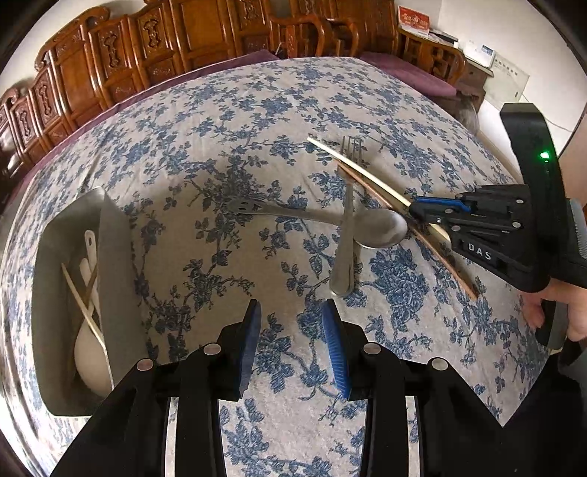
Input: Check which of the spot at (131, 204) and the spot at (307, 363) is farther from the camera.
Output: the spot at (131, 204)
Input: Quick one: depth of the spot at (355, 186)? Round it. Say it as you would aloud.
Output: twenty-three centimetres
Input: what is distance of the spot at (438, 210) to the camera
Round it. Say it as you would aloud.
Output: seventeen centimetres
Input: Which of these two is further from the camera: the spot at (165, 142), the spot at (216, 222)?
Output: the spot at (165, 142)
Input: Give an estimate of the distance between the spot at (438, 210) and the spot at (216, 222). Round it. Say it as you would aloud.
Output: twenty centimetres
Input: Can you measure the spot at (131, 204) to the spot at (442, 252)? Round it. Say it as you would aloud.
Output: thirty-four centimetres
